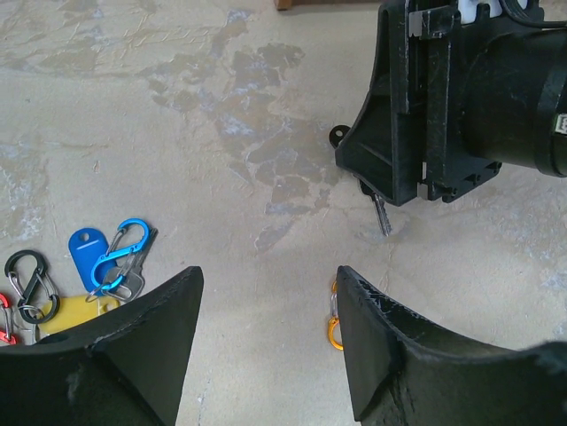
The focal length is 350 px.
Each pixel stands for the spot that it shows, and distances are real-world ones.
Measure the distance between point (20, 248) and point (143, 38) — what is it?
0.181 metres

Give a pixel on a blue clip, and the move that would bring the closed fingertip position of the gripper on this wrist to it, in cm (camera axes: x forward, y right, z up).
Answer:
(119,252), offset (8.3, -10.6, 0.0)

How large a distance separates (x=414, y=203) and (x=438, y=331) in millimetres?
205

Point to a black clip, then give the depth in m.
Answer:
(27,280), 0.225 m

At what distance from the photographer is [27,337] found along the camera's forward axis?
8.61 inches

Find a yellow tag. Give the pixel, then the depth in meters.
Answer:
(70, 311), 0.223 meters

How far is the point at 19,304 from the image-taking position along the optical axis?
218 mm

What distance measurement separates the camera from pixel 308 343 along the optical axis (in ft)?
0.787

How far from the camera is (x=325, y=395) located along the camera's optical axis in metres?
0.234

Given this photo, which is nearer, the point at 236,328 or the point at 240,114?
the point at 236,328

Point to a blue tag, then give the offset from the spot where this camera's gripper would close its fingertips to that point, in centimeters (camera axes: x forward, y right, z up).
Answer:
(87, 252), offset (8.3, -12.8, 0.0)

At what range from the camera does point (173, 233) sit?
244mm

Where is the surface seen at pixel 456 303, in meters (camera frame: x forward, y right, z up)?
(0.258, 0.127, -0.066)

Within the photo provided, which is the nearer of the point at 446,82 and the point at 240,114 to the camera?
the point at 446,82

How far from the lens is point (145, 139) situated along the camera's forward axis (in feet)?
0.840

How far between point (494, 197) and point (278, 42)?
0.219 metres

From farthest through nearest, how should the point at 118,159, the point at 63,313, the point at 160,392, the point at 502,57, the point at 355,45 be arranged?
the point at 355,45 → the point at 118,159 → the point at 63,313 → the point at 502,57 → the point at 160,392

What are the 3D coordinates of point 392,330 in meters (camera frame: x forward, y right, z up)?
(0.079, 0.024, -0.026)

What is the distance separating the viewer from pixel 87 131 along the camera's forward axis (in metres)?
0.252

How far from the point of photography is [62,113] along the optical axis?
25.3cm

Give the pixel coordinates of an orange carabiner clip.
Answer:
[333, 324]

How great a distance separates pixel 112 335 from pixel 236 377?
0.579 feet
